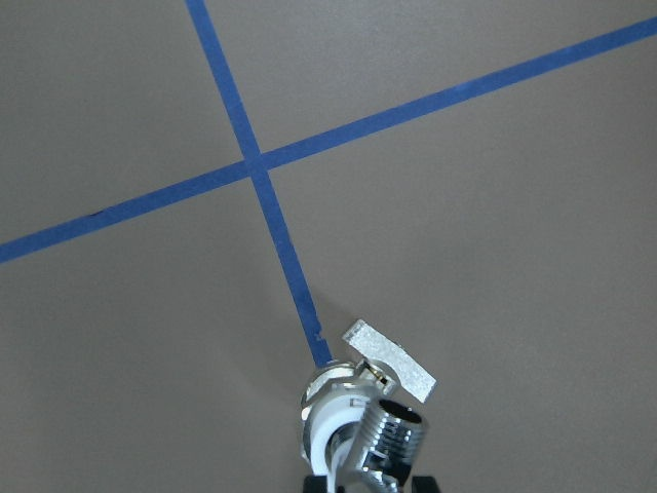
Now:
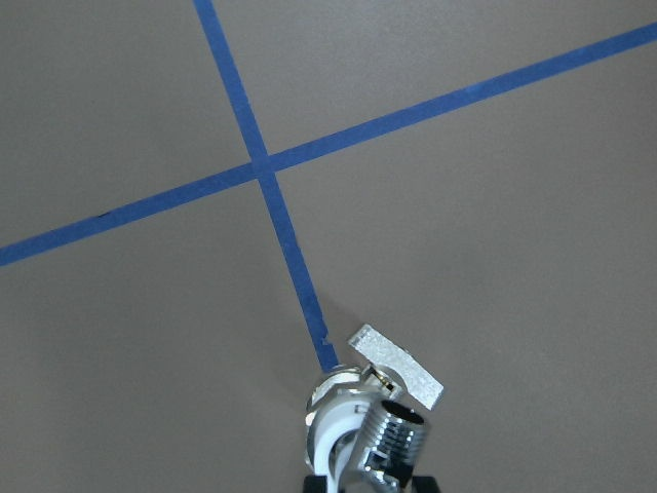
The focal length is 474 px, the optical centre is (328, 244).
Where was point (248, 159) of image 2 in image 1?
[241, 157]
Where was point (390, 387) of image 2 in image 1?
[384, 381]
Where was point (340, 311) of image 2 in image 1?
[333, 307]
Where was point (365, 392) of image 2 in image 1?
[360, 386]
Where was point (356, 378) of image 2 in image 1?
[350, 373]
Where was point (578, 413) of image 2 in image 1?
[567, 404]
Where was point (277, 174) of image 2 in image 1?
[270, 172]
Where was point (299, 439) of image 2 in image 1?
[293, 432]
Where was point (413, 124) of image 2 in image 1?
[404, 122]
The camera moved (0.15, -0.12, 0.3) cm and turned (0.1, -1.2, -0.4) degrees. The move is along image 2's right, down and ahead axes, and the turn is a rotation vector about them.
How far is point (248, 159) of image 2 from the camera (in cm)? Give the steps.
In image 1: (241, 157)
Lens distortion: small
Without the rotation = (241, 157) rotated by (-0.1, 1.2, 0.4) degrees = (252, 158)
Shift in x = 252 - 248 = 4 px, too small to triangulate
Estimated depth ~ 26.6 cm
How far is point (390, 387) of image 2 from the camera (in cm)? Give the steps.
In image 1: (384, 381)
Lens distortion: small
Without the rotation = (384, 381) rotated by (-0.1, 1.2, 0.4) degrees = (393, 383)
Shift in y = 383 - 387 = -4 px, too small to triangulate
Estimated depth ~ 21.0 cm
